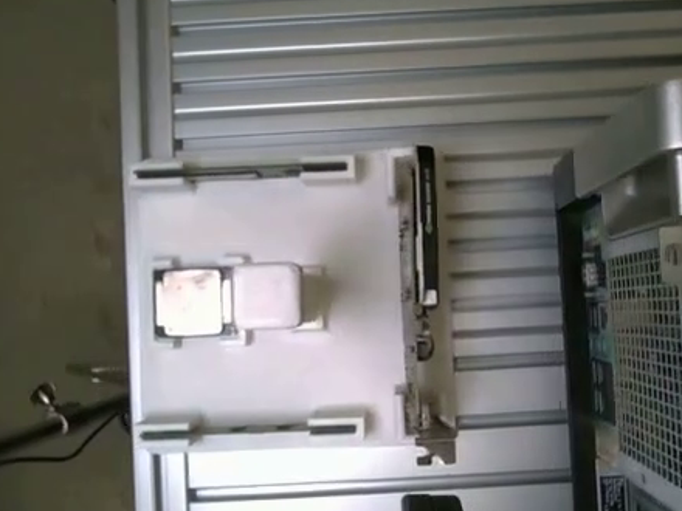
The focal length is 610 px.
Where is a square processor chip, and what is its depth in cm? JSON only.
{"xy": [192, 299], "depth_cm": 39.3}
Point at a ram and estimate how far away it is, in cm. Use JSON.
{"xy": [423, 237], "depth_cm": 33.4}
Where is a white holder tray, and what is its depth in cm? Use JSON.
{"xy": [279, 216], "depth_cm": 40.8}
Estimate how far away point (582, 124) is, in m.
0.417
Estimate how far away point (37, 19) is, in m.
1.322
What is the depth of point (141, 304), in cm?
40.7
